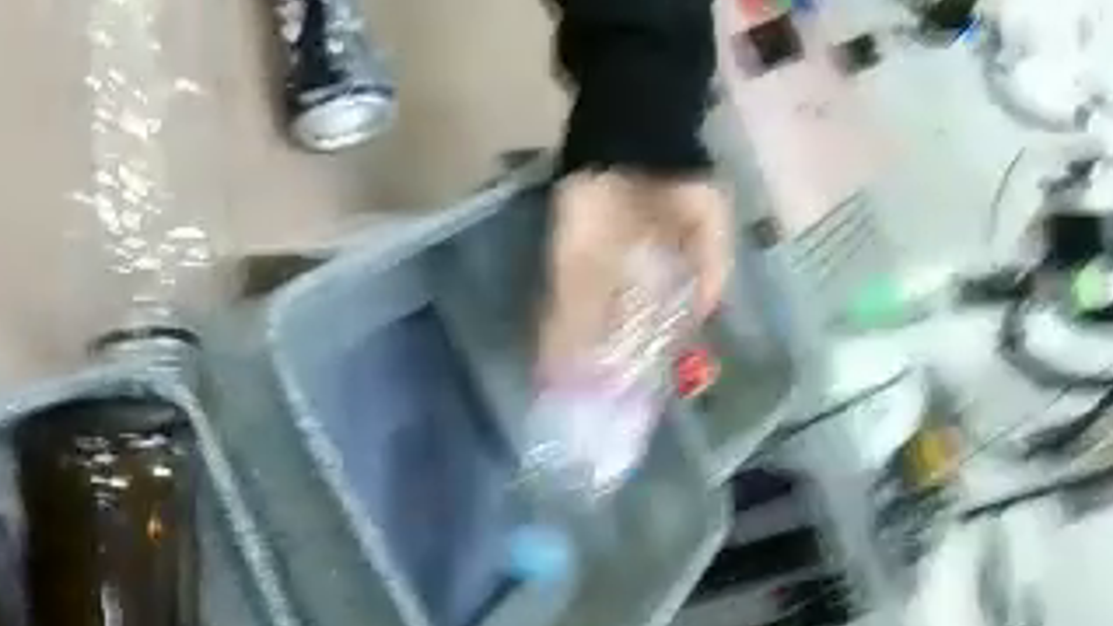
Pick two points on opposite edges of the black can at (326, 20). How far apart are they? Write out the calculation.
Actual size ≈ 4.8 cm
Opposite edges: (275, 34), (363, 11)
Size in pixels = √((363 - 275)² + (34 - 11)²) = 91 px
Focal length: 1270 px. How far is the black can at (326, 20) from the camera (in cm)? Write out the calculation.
Depth = focal length · actual size / size in pixels = 1270 · 4.8 / 91 = 67.0 cm
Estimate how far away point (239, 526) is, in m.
0.42
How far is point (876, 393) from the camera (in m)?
2.09
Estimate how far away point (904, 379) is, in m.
2.14
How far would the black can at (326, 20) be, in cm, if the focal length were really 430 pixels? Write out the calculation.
Depth = focal length · actual size / size in pixels = 430 · 4.8 / 91 = 22.7 cm
